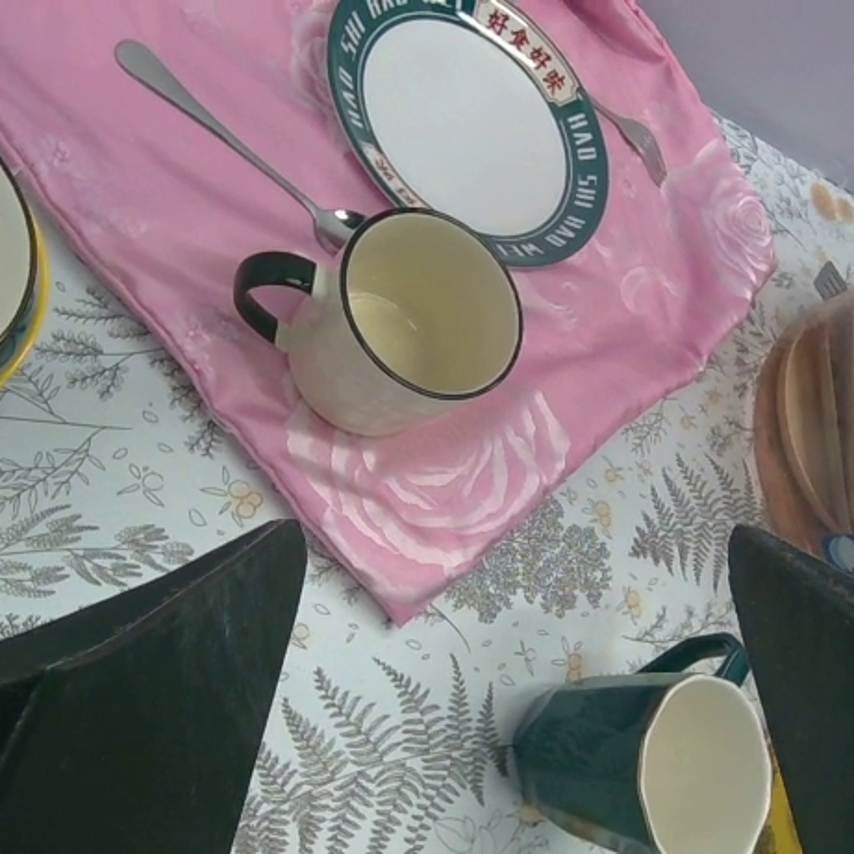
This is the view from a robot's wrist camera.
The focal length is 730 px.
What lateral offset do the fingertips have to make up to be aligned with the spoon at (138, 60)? 18.6 centimetres left
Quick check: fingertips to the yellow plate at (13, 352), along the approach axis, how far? 9.0 centimetres
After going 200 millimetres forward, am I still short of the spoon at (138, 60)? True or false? True
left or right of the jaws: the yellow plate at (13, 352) Left
